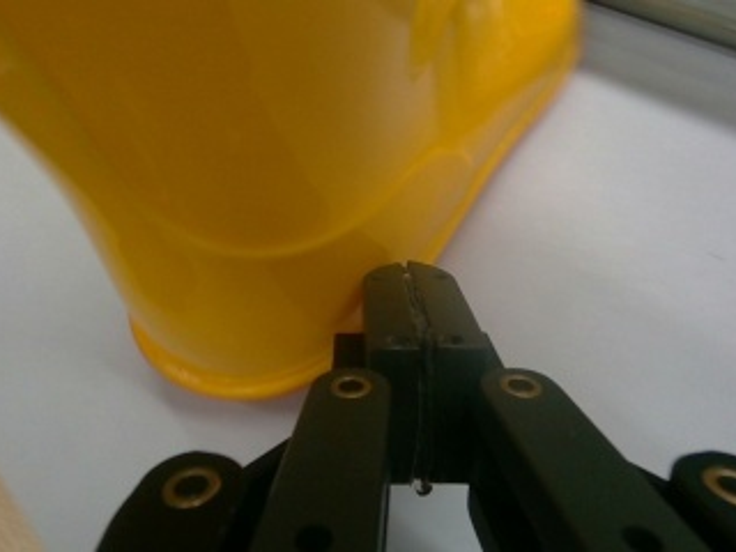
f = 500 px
Which one is more distant from the lens: the spot at column 419, row 353 or the spot at column 571, row 277? Use a full sentence.
Answer: Of the two, the spot at column 419, row 353 and the spot at column 571, row 277, the farther is the spot at column 571, row 277.
Distance of the spot at column 695, row 49 from the lens? Measure in m. Use a full sentence.
Answer: From the lens, the spot at column 695, row 49 is about 0.19 m away.
Need depth of the spot at column 721, row 244 from the camera. Measure in m. Use a full sentence.
Answer: The z-distance from the camera to the spot at column 721, row 244 is 0.14 m.
I'm wondering how far the spot at column 343, row 399 is from the spot at column 721, row 244. Measure in m. Use a full sentence.
Answer: Between the spot at column 721, row 244 and the spot at column 343, row 399, the distance is 0.13 m.
